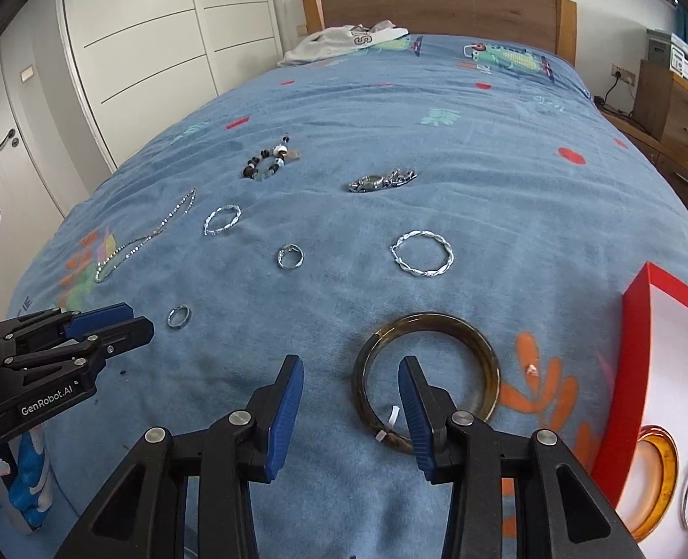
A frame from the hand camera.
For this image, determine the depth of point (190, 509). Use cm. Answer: 10.3 centimeters
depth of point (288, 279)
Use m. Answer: 0.191 meters
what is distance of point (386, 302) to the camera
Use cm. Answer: 16.8 centimeters
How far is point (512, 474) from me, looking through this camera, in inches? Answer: 2.3 inches
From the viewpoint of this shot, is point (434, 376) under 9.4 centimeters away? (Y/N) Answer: N
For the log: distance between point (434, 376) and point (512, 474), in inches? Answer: 3.0 inches
